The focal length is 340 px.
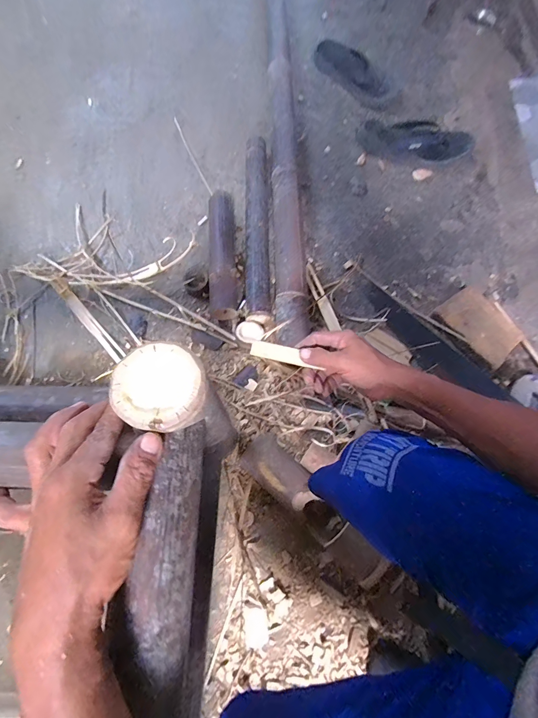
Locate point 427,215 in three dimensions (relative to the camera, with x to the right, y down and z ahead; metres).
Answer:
(0.392, -0.355, 0.841)

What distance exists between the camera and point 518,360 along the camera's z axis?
2.371 feet

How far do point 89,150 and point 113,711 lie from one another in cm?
107.2

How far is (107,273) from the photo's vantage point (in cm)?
77.0

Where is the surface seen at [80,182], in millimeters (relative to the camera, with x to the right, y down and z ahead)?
(-470, -439, 845)

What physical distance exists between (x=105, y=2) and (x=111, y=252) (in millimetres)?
867

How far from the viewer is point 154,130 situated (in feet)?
2.957

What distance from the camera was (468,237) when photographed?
0.823 meters

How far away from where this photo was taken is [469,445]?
1.370ft

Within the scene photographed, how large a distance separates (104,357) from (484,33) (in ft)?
4.501

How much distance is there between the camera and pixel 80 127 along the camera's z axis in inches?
35.17

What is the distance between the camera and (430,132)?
33.33 inches

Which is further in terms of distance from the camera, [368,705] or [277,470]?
[277,470]

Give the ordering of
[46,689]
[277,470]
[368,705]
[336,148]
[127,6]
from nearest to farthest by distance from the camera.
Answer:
[46,689] < [368,705] < [277,470] < [336,148] < [127,6]

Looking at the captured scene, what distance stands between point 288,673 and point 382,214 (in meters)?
0.954

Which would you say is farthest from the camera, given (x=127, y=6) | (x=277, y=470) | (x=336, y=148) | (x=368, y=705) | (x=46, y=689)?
(x=127, y=6)

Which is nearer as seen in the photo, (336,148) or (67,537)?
(67,537)

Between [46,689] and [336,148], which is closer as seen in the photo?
[46,689]

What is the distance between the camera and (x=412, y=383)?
415 millimetres

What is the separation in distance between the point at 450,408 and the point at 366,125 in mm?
826

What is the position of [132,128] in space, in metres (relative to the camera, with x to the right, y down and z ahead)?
(-0.362, -0.610, 0.900)

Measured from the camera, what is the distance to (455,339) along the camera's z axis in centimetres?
71.4

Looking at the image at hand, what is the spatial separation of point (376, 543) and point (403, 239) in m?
0.682
